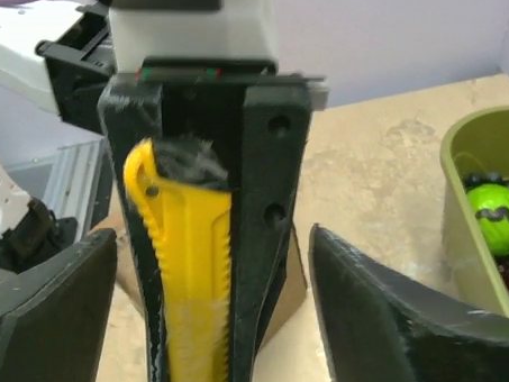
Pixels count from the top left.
Prompt: If things can only be pushed rightward in the camera's view, which of the yellow cutter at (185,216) or the green ball should be pushed to widen the gap between them?
Response: The green ball

Prompt: A robot computes the horizontal offset from the yellow cutter to the green ball in image pixels, with x increasing rightward. Is that offset negative or positive?
Response: Positive

Prompt: If a depth map placed the yellow cutter at the distance where the green ball really is, would the mapped distance for the yellow cutter be too low or too high?
Response: Too high

